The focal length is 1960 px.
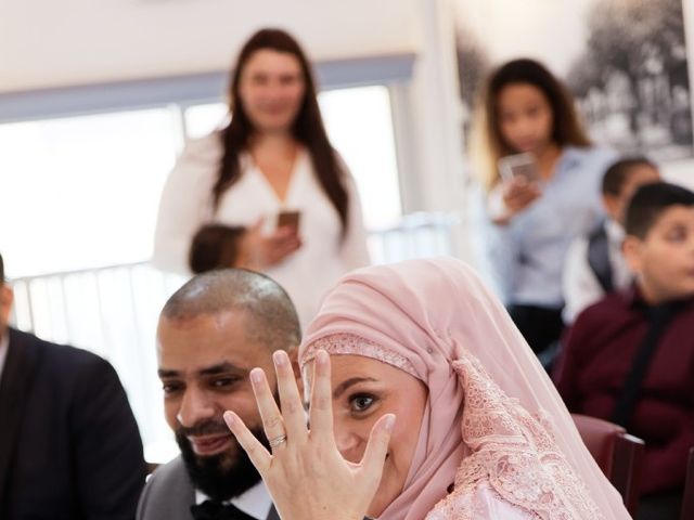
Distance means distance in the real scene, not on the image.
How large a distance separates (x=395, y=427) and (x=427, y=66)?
7.60m

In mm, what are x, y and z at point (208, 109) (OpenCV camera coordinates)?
(-710, -771, 10047)

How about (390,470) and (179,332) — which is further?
(179,332)

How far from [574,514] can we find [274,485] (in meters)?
0.44

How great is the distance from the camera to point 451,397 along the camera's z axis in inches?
110

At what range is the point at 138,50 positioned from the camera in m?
9.53

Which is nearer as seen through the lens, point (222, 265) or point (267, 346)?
point (267, 346)

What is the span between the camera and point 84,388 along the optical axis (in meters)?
4.21

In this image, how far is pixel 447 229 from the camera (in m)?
10.3

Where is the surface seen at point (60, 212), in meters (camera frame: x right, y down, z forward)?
(-1.43, -0.23, 9.74)

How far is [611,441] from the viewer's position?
384 cm

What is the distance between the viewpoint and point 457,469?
2737 mm

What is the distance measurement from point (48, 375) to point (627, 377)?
174cm

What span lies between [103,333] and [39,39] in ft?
4.89

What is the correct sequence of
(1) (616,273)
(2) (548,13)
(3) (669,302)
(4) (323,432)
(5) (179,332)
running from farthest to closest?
(2) (548,13)
(1) (616,273)
(3) (669,302)
(5) (179,332)
(4) (323,432)

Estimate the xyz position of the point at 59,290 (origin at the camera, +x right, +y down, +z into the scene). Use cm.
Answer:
(-141, 15, 961)

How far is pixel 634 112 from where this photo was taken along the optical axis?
8915mm

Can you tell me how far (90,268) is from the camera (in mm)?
9647

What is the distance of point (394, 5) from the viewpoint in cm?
1017

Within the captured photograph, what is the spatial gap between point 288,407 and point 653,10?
652 centimetres

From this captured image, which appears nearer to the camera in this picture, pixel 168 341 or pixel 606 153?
pixel 168 341

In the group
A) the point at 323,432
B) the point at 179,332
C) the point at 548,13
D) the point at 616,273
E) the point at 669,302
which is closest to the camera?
the point at 323,432

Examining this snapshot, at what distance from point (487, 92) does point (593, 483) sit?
4.75 meters
